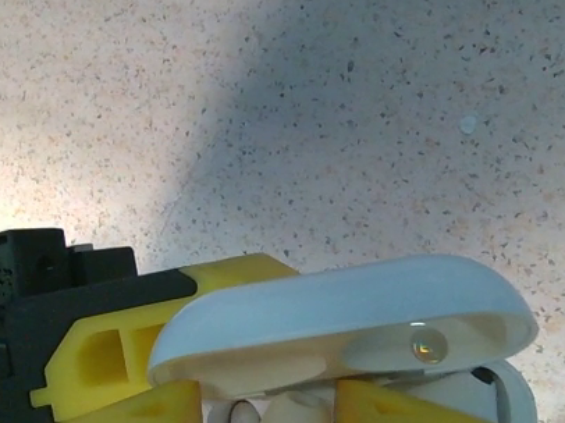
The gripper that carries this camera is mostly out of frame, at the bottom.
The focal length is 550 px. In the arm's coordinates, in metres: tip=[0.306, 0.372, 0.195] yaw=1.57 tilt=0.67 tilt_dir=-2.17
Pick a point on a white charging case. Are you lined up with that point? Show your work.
White charging case: at (370, 312)
Going straight down, the gripper lands at: (268, 408)
Offset right in the image ≈ 0.019 m
Offset up in the image ≈ 0.021 m
Image right, in the arm's axes = (cos(yaw), sin(yaw)) = (cos(1.57), sin(1.57)) = (0.001, 1.000)
Image up, in the arm's axes = (-sin(yaw), cos(yaw)) = (-1.000, 0.001)
Move = offset right * image right + offset up * image up = 0.019 * (0.001, 1.000) + 0.021 * (-1.000, 0.001) = (-0.021, 0.019) m
Target = tip + move = (0.306, 0.372) + (-0.021, 0.019) = (0.285, 0.391) m
Length of the move = sqrt((-0.021)^2 + 0.019^2) = 0.028 m
Lined up (within 0.02 m)? 0.028 >= 0.02, so no
